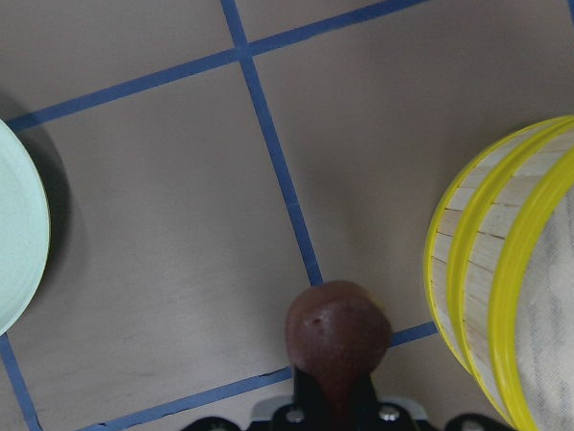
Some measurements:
**Question:** Report the depth value at pixel (283, 107). Measure in mm. Return JSON.
**Answer:** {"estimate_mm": 329}

**Question:** Please estimate how far pixel (201, 64) lies from pixel (142, 222). Measure in mm. Return JSON.
**Answer:** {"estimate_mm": 125}

**Question:** Of the two, pixel (201, 64) and pixel (481, 369), which one is farther back? Return JSON.
**Answer:** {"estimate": "pixel (201, 64)"}

**Question:** Tell me how far into the scene pixel (538, 404) sits, measured from the camera. Measure in mm. Return JSON.
**Answer:** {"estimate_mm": 249}

**Question:** how far is it pixel (538, 404) to pixel (27, 250)
Measure in mm. Return JSON.
**Answer:** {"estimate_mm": 355}

**Question:** Estimate how far from the lens pixel (27, 250) is. Measure in mm. Return JSON.
**Answer:** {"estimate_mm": 332}

**Question:** how far pixel (481, 369) from pixel (283, 107)
Measure in mm. Return JSON.
**Answer:** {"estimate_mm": 216}

**Question:** How far does pixel (142, 222) lie from the point of view of this shot in mm? Return JSON.
**Answer:** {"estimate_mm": 335}

